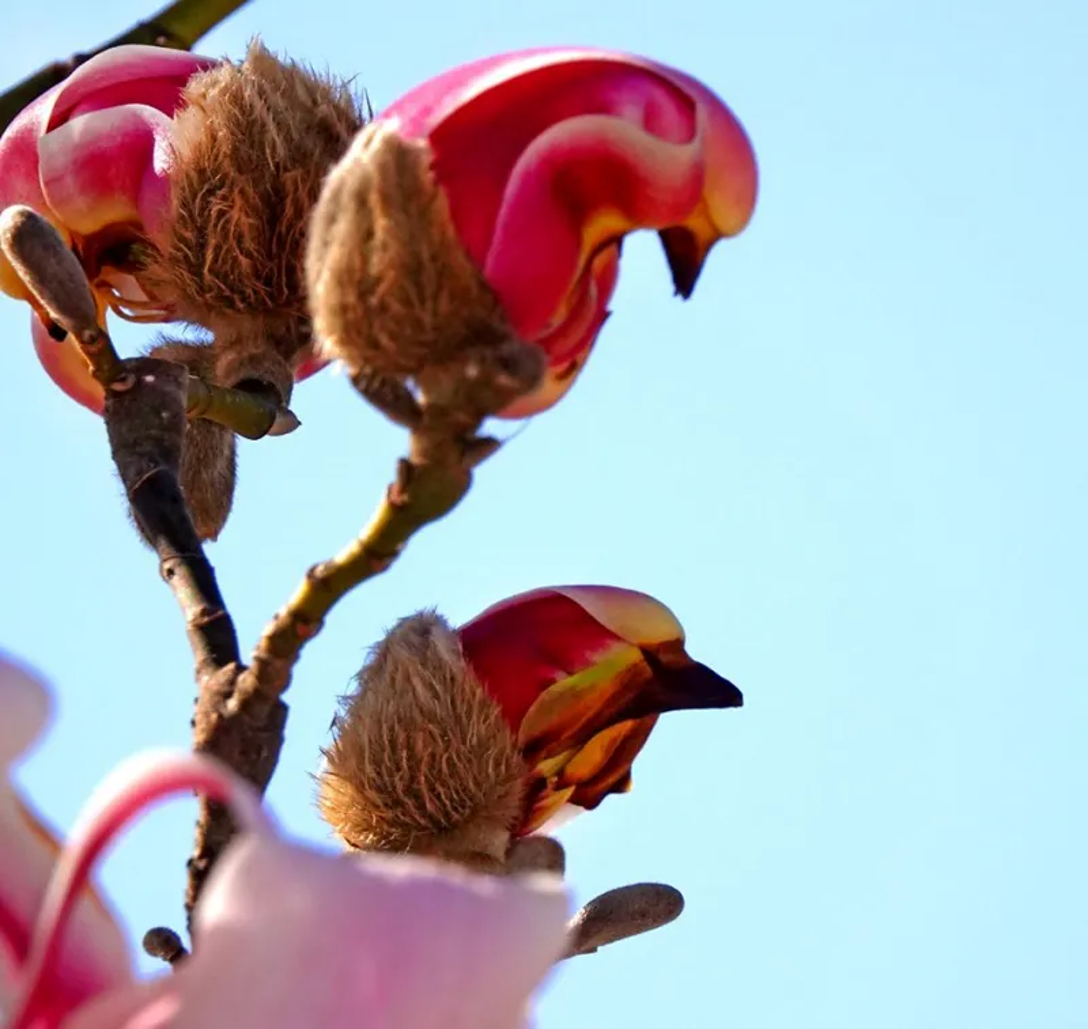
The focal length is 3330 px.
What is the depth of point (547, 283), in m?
0.258
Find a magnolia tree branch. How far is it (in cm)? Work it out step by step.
Pixel: (283, 640)
Endpoints: (185, 905), (459, 416)
Apparent span = sqrt((459 - 185)**2 + (905 - 416)**2) = 561 px
Real span ~ 4.6 cm
Distance = focal length * real span / apparent span = 3330 * 4.6 / 561 = 27.3 cm
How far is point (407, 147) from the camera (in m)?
0.254
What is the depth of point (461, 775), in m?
0.312
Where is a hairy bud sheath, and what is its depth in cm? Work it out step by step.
Pixel: (249, 208)
Endpoints: (225, 385), (268, 53)
Apparent span = sqrt((268 - 225)**2 + (385 - 53)**2) = 335 px
Real span ~ 3.4 cm
Distance = focal length * real span / apparent span = 3330 * 3.4 / 335 = 33.8 cm
